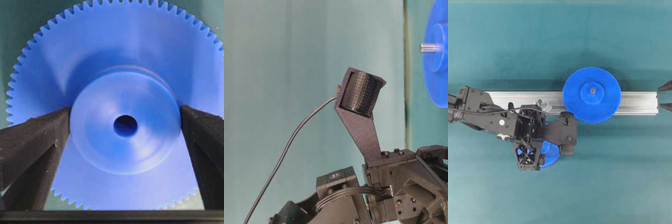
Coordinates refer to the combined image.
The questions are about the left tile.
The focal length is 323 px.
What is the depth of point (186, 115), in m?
0.153
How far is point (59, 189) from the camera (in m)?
0.195
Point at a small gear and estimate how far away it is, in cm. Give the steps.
Position in the image: (125, 128)
Edges: (68, 8), (187, 195)
Size in pixels = √((187 - 68)² + (195 - 8)²) = 222 px
Real size ≈ 12.9 cm
Distance = focal length × real size / size in pixels = 323 × 12.9 / 222 = 18.8 cm
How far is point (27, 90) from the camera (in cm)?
17.1
